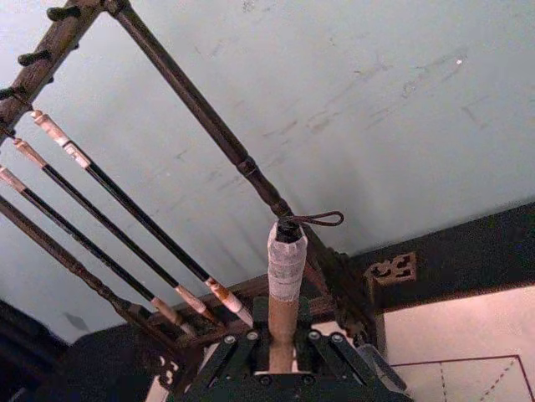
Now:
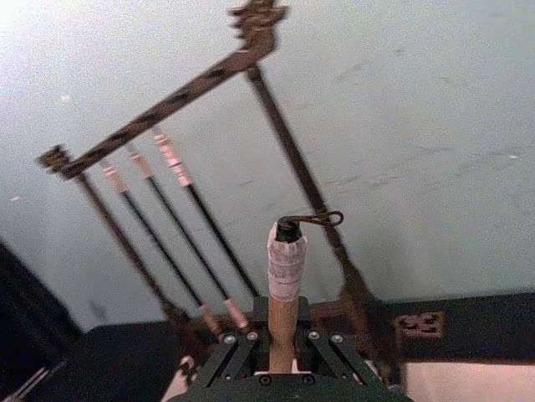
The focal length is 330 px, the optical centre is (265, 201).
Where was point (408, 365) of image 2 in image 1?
[384, 316]
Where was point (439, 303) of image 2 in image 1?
[411, 243]
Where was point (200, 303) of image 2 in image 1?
[151, 297]
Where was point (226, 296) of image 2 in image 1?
[175, 284]
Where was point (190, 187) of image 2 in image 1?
[92, 167]
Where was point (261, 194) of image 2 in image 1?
[199, 164]
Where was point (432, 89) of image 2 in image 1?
out of view
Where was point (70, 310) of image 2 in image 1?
[48, 324]
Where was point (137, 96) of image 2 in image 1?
hidden
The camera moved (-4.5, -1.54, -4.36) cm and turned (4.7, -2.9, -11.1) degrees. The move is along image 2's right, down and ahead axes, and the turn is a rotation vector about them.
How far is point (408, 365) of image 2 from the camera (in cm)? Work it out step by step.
Same point in image 1: (384, 316)
Lens distortion: small
Without the rotation = (384, 316) rotated by (-4.7, 2.9, 11.1) degrees = (379, 374)
Parallax in x = 379 - 408 = -29 px
Pixels from centre = 379 - 265 = 114 px
Depth = (focal length × move right - pixels from centre × move ahead) / parallax = (330 × (-4.5) - 114 × (-4.36)) / (-29) = (-1485 - (-497.04)) / (-29) = -987.96 / (-29) = 34.1 cm
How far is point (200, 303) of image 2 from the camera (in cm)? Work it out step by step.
Same point in image 1: (151, 297)
Lens distortion: small
Without the rotation = (151, 297) rotated by (-4.7, 2.9, 11.1) degrees = (148, 302)
Parallax in x = 148 - 200 = -52 px
Pixels from centre = 148 - 265 = -117 px
Depth = (focal length × move right - pixels from centre × move ahead) / parallax = (330 × (-4.5) - (-117) × (-4.36)) / (-52) = (-1485 - 510.12) / (-52) = -1995.12 / (-52) = 38.4 cm
